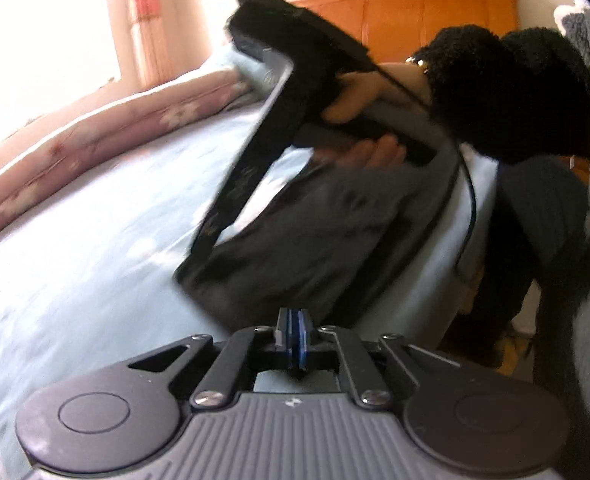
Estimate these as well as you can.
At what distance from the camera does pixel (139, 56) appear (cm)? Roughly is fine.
Pixel (139, 56) sits about 175 cm away.
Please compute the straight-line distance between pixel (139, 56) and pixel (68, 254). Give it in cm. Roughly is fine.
They're about 239 cm apart.
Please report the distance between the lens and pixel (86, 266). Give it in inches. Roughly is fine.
Maybe 10 in.
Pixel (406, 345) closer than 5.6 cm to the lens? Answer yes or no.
No.
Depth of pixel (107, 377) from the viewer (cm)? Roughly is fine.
I'd say 6 cm.
